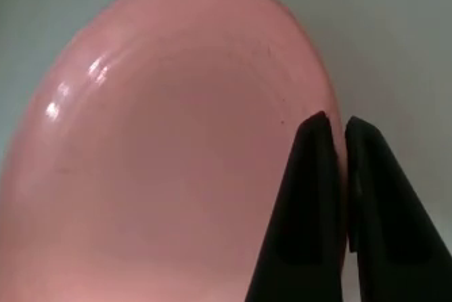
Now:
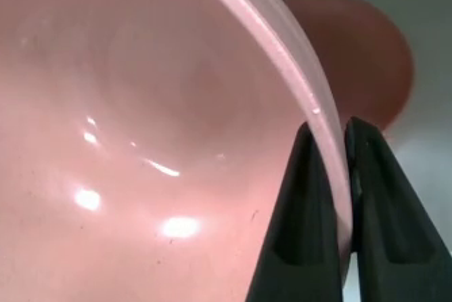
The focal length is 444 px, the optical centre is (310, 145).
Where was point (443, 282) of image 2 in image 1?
on the gripper
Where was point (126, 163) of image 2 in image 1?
out of view
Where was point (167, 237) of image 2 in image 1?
out of view
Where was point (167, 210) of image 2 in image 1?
out of view
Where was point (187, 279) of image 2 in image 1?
out of view
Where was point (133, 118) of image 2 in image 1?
out of view
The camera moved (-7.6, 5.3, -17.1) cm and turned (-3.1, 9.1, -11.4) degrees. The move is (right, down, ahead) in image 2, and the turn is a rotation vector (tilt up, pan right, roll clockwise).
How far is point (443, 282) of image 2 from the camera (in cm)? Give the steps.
In image 1: it moves with the camera, so can't triangulate
Depth by eye ≈ 7.4 cm
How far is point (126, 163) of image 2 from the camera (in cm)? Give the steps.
In image 1: out of view, so can't triangulate
Depth by eye ≈ 16.1 cm
